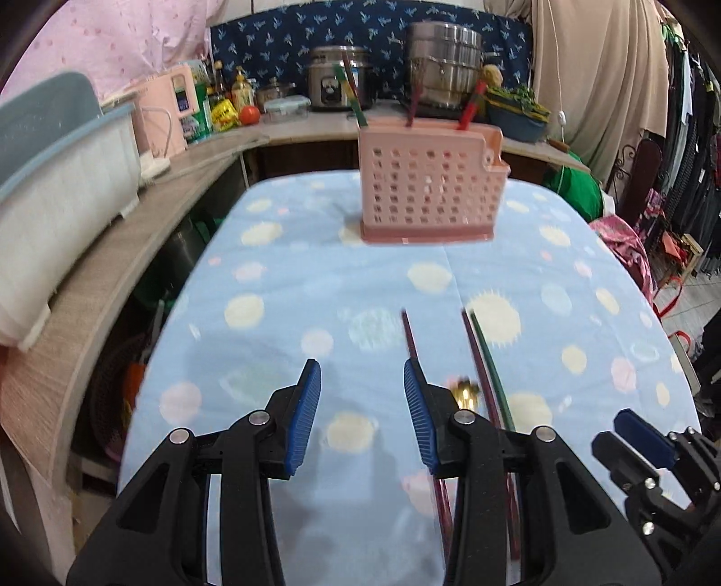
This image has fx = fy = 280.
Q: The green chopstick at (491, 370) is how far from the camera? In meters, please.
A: Approx. 0.220 m
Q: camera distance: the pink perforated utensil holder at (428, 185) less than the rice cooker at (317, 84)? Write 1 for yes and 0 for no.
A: 1
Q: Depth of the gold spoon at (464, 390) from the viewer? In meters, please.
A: Approx. 0.201 m
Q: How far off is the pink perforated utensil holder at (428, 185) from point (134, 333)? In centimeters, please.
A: Approx. 65.0 cm
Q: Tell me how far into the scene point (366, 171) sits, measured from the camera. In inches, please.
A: Approx. 11.2 in
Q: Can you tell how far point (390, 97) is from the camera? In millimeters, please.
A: Approx. 1041 mm
